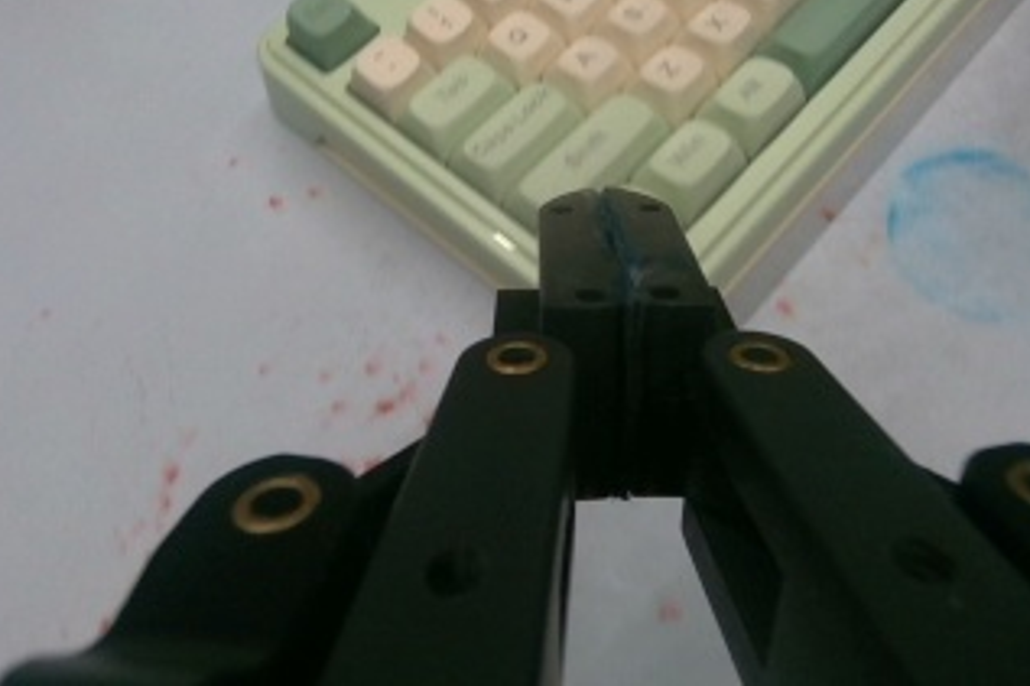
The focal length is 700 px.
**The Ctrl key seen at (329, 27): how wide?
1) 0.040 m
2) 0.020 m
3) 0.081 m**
2) 0.020 m

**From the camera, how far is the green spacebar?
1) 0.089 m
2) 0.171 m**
2) 0.171 m

